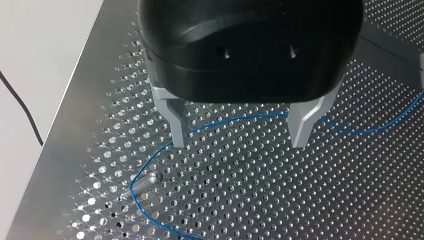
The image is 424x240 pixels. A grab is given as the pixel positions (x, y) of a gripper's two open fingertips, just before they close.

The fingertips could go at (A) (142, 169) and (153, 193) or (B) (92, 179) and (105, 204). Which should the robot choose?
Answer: A

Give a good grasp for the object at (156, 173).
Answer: [[138, 166], [155, 197]]

